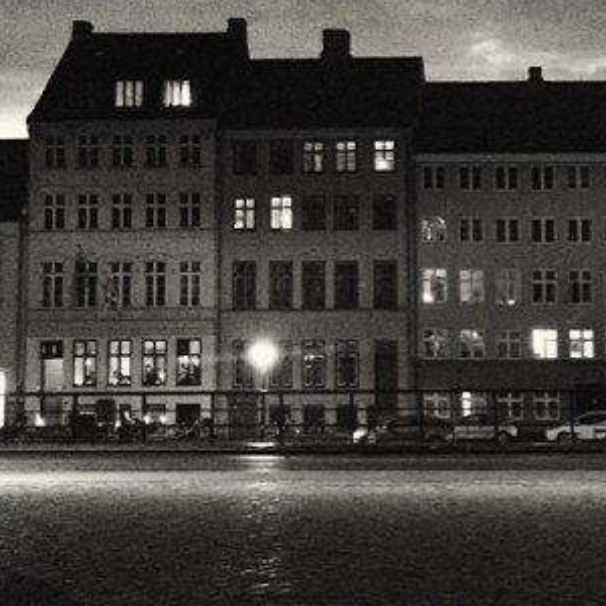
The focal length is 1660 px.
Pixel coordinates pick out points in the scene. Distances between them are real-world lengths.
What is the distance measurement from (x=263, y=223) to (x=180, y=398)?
812 centimetres

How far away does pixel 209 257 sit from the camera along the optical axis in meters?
69.6

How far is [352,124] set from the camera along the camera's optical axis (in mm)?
70108

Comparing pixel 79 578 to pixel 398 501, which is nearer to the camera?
pixel 79 578

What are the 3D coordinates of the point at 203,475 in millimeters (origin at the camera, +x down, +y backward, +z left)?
(2588, -25219, 1503)

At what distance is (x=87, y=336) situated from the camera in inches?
2715

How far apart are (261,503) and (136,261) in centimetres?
5179

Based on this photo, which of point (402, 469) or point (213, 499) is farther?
point (402, 469)

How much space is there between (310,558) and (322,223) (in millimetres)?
57851

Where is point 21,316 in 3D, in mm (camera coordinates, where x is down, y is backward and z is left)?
(536, -69160, 11683)

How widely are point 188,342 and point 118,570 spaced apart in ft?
190

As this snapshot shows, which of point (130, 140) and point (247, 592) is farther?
point (130, 140)

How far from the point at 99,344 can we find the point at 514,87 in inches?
858

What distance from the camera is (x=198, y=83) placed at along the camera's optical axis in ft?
230

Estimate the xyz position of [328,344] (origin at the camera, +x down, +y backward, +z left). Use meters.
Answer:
(1.71, -69.48, -1.05)

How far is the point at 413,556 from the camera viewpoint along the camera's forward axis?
12.4 m

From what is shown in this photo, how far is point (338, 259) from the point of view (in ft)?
230

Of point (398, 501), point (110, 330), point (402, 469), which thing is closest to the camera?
point (398, 501)

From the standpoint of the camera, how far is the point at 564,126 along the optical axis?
7136 cm

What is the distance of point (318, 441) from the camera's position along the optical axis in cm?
4424

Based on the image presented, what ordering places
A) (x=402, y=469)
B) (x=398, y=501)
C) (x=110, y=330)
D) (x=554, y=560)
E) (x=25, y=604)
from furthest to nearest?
1. (x=110, y=330)
2. (x=402, y=469)
3. (x=398, y=501)
4. (x=554, y=560)
5. (x=25, y=604)

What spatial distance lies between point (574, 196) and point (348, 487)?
4986 cm

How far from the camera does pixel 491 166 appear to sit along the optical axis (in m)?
69.9
